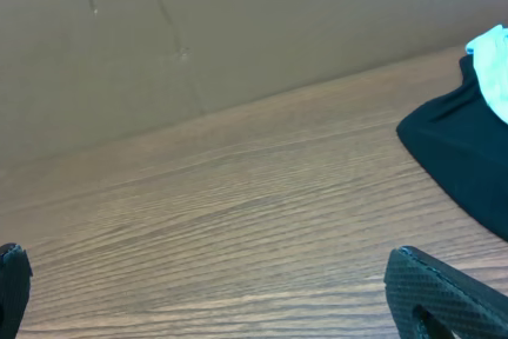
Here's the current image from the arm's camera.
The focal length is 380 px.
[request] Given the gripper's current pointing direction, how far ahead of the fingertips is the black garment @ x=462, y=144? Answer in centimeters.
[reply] 24.7 centimeters
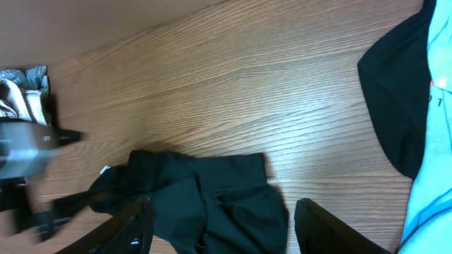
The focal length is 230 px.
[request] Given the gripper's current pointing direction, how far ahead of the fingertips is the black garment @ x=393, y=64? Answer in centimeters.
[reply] 29.4 centimeters
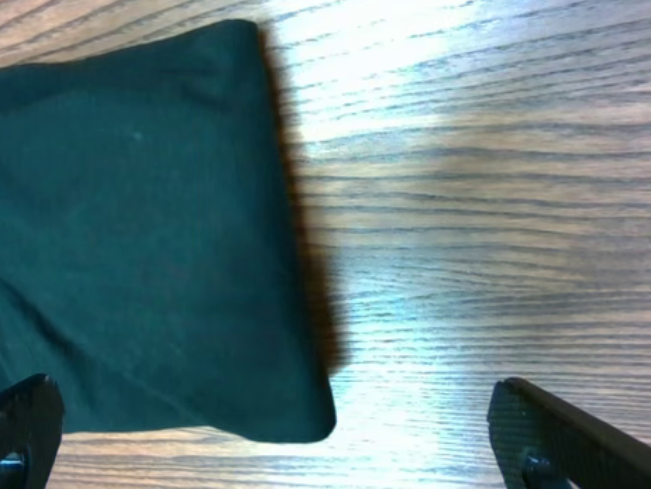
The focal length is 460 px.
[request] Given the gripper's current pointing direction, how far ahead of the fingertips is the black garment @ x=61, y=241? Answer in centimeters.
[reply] 12.6 centimeters
